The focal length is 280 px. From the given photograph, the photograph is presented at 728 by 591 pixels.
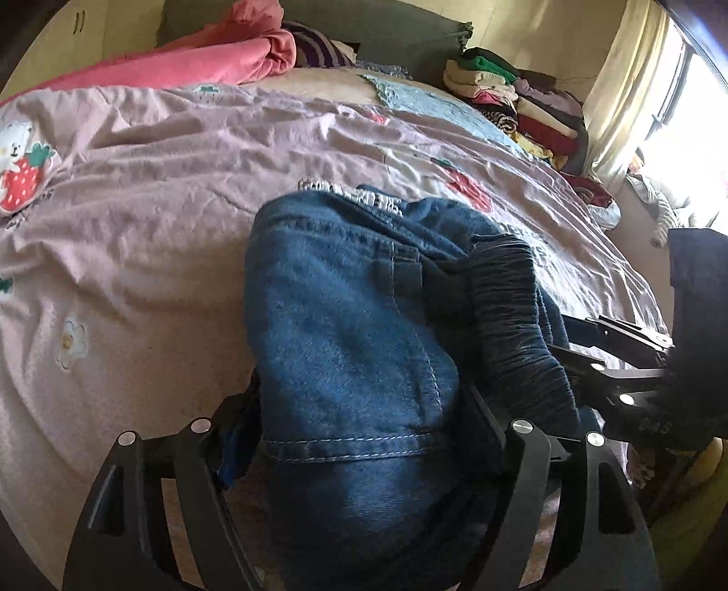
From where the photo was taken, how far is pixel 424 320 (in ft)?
0.355

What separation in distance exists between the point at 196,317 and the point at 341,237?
8.5 centimetres

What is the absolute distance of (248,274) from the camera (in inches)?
4.07

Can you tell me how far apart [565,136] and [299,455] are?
202.4cm

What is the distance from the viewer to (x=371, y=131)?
321 mm

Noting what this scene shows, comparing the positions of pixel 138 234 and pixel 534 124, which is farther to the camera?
pixel 534 124

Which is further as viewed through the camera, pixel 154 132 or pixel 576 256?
pixel 576 256

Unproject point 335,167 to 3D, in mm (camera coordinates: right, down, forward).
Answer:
(-24, -123, 240)

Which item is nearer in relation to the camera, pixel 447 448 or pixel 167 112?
pixel 447 448

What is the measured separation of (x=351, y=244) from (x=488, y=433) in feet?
0.306

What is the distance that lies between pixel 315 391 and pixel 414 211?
0.140 metres

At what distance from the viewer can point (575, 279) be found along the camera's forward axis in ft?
0.868

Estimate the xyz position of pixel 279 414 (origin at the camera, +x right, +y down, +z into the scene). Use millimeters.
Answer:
(-22, 31, 68)

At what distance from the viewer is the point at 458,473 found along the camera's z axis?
0.073 metres

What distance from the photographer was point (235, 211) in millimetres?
176

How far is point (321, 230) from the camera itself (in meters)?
0.122

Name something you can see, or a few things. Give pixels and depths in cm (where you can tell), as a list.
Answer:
- curtain (628, 91)
- lilac bed cover (137, 218): 14.8 cm
- pink duvet (205, 59)

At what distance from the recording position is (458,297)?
117mm
